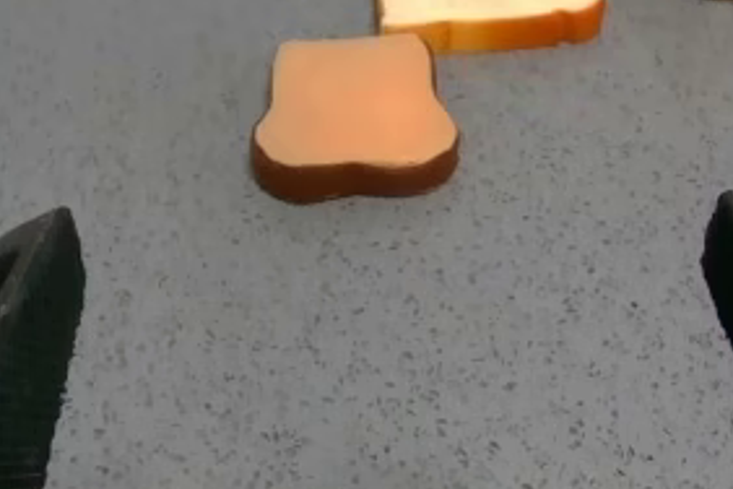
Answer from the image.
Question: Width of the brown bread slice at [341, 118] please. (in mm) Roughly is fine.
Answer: about 90 millimeters

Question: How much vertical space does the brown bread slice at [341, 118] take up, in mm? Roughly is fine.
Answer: about 24 millimeters

